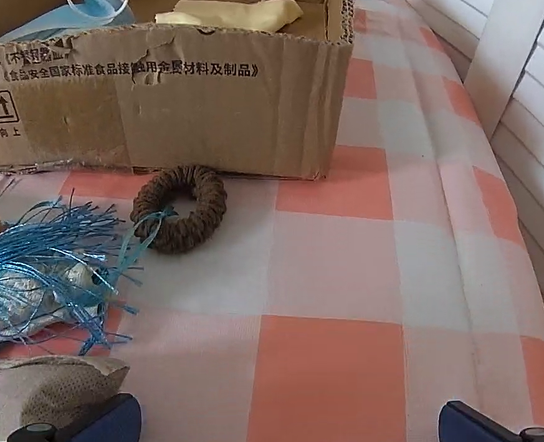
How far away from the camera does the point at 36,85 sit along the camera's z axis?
0.190m

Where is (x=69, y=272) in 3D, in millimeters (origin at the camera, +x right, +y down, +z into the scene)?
(-76, 17, 162)

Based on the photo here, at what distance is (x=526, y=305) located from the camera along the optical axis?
0.188 metres

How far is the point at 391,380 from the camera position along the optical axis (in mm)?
160

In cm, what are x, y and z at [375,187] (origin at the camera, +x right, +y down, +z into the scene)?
(5.2, -1.7, 23.2)

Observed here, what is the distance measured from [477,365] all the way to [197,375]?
0.110 meters

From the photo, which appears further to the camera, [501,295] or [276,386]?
[501,295]

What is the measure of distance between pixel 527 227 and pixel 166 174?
10.58 inches

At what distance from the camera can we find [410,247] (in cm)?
20.6

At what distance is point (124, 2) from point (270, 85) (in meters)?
0.189

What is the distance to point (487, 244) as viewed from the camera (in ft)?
0.694

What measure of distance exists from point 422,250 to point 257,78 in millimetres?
106

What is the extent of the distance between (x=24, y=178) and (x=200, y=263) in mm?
119

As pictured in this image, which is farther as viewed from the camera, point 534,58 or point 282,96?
point 534,58

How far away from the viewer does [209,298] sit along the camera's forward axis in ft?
0.600

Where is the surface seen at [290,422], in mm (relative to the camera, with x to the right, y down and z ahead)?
(6, 69, 148)

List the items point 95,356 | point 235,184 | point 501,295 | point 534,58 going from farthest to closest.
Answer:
1. point 534,58
2. point 235,184
3. point 501,295
4. point 95,356

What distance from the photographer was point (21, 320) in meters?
0.157

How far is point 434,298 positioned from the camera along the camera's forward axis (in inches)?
7.36

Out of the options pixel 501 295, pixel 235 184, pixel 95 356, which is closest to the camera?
pixel 95 356

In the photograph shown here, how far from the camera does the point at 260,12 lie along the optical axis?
12.87 inches

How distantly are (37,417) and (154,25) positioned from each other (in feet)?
0.486

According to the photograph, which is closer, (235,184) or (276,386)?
(276,386)
